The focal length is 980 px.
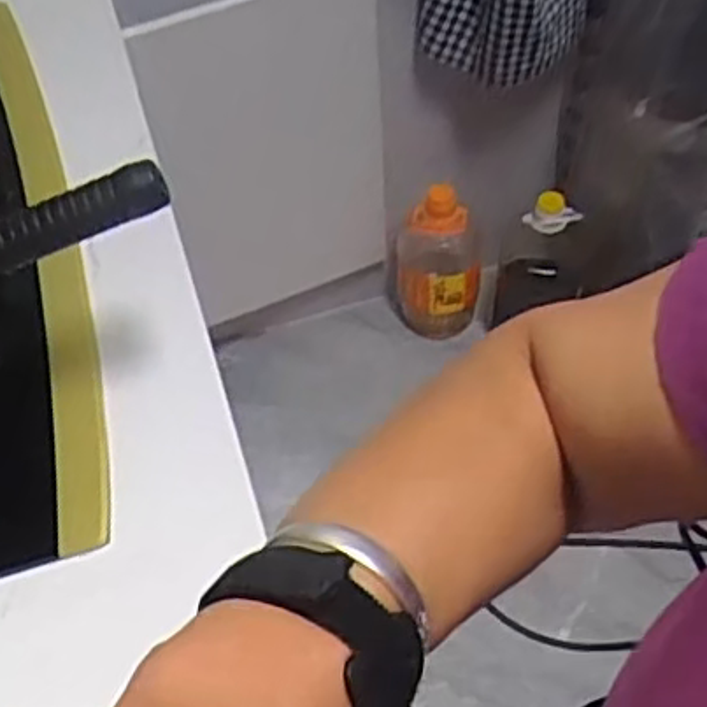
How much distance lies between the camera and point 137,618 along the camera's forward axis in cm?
73.7

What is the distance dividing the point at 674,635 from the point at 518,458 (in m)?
0.08

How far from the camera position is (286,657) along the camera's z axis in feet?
0.89

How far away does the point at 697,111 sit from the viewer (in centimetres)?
122.6

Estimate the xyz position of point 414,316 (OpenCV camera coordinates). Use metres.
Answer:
(0.111, -0.066, 1.764)

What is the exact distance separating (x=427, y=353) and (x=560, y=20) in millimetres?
701

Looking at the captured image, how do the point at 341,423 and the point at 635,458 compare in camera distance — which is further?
the point at 341,423

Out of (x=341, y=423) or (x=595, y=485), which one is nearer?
(x=595, y=485)

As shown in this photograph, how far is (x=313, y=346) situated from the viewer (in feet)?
6.01

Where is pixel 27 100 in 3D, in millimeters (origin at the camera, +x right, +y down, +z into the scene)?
(-361, -280, 1101)

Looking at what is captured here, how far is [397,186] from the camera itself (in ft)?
5.26

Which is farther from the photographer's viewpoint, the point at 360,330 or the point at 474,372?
the point at 360,330

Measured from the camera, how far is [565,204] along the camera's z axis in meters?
1.55

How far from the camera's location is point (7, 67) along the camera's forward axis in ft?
3.77

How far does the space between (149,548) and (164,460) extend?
0.231 ft

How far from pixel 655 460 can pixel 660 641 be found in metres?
0.06

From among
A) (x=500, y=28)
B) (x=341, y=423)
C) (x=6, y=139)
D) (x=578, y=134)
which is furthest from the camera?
(x=341, y=423)

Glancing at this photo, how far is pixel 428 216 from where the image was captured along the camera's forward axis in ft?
5.50

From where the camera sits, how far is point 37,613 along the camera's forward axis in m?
0.71

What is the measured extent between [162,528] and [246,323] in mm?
1049

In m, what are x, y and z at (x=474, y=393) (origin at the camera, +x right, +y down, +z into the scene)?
(0.045, 0.015, 0.359)

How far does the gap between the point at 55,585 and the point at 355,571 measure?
0.49 meters

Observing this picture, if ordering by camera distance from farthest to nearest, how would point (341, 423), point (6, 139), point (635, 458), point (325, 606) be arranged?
point (341, 423) > point (6, 139) > point (635, 458) > point (325, 606)
